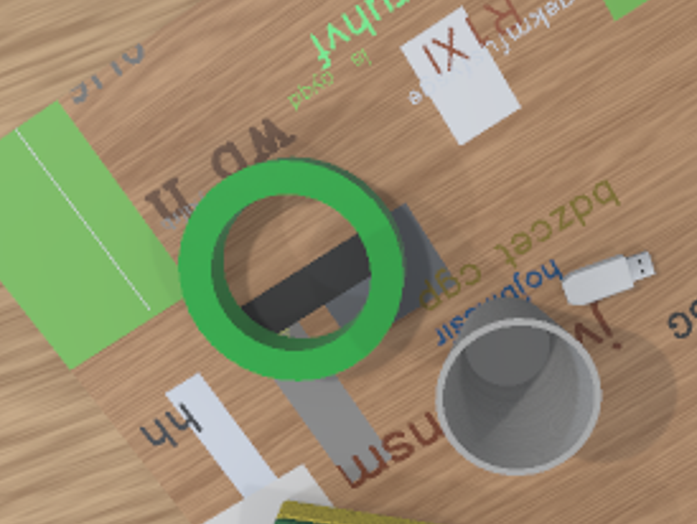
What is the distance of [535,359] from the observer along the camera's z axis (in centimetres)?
46.2

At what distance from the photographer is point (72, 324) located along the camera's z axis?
490 millimetres

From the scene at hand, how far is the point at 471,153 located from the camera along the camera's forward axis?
1.481ft

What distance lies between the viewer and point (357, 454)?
1.595 ft

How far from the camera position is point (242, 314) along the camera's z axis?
0.47m

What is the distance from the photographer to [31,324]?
1.623 feet

